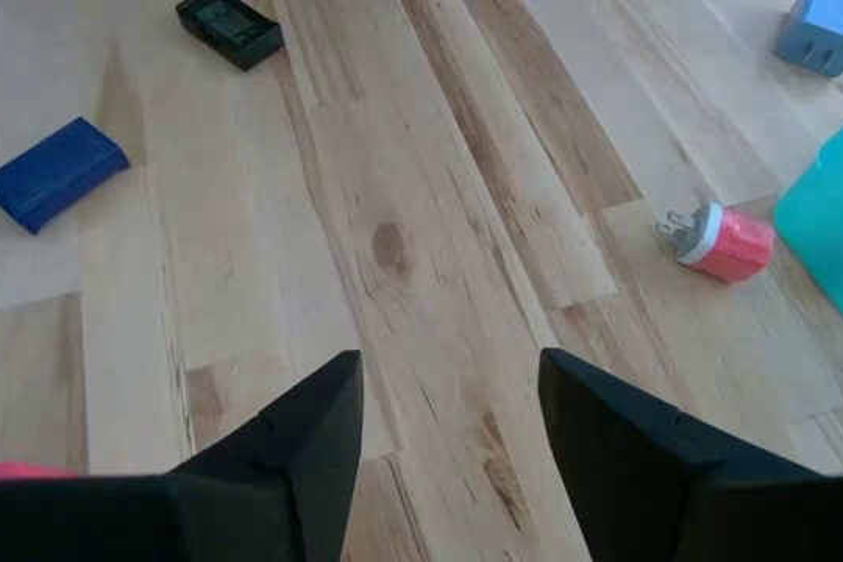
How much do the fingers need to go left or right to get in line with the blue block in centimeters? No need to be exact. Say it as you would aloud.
twenty centimetres to the left
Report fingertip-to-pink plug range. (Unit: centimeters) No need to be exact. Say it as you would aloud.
twenty centimetres
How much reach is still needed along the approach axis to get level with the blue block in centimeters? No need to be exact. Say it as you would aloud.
seventeen centimetres
